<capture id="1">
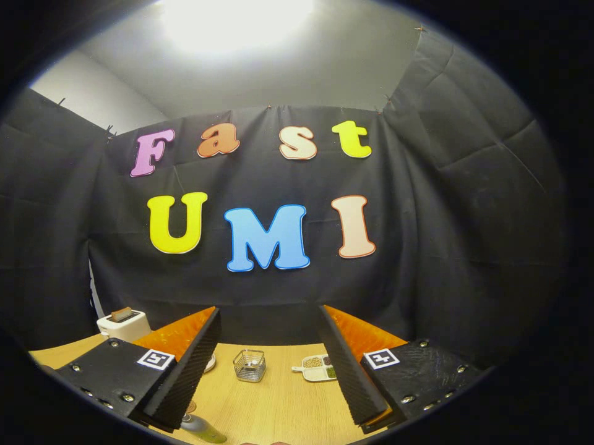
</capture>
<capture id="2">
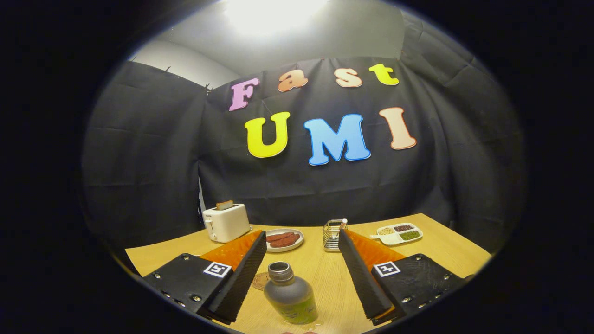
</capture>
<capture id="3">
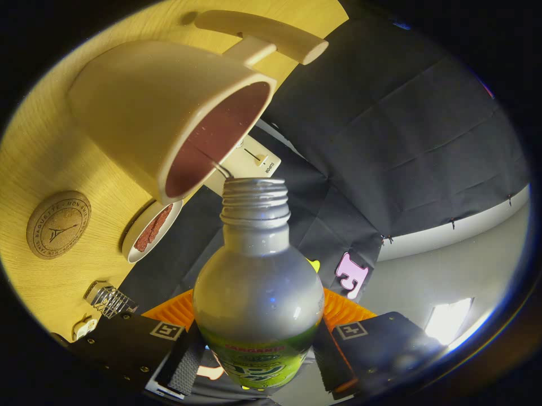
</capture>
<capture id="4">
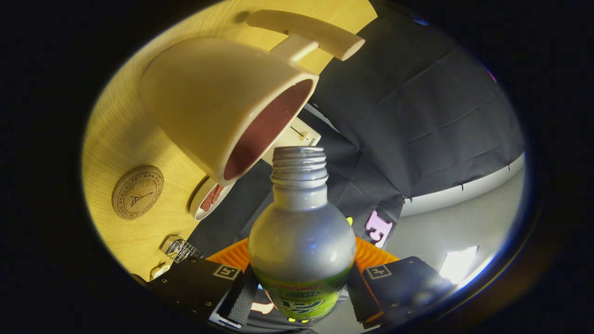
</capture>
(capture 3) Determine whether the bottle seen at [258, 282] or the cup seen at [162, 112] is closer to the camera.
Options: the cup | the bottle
the cup

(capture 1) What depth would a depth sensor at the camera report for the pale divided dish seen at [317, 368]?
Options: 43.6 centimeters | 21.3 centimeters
43.6 centimeters

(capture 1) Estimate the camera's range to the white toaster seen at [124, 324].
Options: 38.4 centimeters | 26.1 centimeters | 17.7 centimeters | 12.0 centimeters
38.4 centimeters

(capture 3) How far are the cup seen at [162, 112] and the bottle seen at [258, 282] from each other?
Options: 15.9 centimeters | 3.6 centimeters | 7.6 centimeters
7.6 centimeters

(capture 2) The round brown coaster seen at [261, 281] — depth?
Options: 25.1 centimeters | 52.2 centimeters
25.1 centimeters

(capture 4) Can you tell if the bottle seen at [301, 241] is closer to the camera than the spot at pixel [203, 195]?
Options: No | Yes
Yes

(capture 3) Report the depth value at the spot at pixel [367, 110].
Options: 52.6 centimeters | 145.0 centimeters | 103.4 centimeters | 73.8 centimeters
73.8 centimeters

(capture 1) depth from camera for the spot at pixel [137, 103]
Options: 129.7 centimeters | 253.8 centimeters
129.7 centimeters

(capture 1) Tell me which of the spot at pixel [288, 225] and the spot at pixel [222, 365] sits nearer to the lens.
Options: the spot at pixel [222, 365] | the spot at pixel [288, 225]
the spot at pixel [222, 365]

